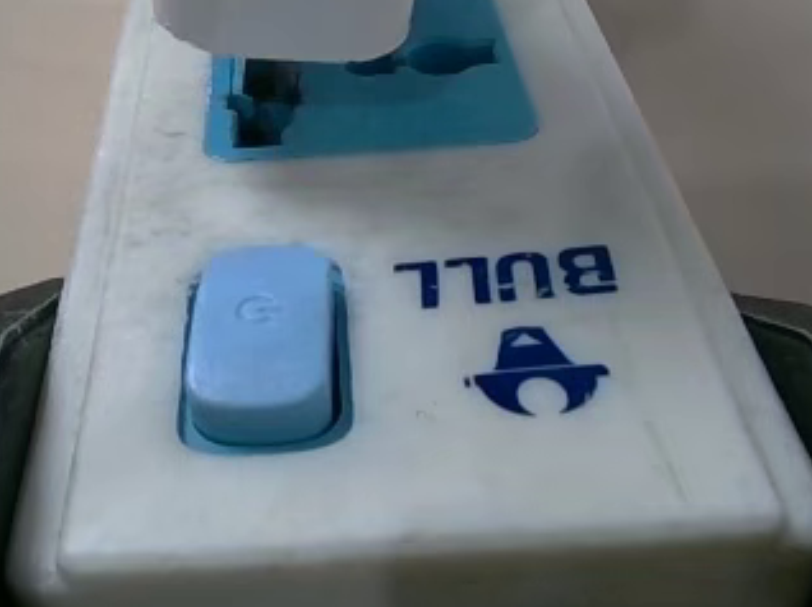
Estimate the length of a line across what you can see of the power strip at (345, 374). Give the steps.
True size ≈ 5.6 cm
Edge pixels: (15, 535), (683, 210)
Size in the image = √((683 - 15)² + (535 - 210)²) = 743 px
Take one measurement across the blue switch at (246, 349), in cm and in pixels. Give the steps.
True size ≈ 1.1 cm
Edge pixels: (185, 349), (343, 349)
Size in the image = 343 - 185 = 158 px
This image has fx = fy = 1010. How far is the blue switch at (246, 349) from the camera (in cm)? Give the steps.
Depth = focal length · true size / size in the image = 1010 · 1.1 / 158 = 7.0 cm
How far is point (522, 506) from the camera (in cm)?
6.3
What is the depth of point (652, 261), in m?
0.076
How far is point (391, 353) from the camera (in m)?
0.072
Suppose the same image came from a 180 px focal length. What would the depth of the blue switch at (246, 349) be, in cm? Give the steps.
Depth = focal length · true size / size in the image = 180 · 1.1 / 158 = 1.3 cm
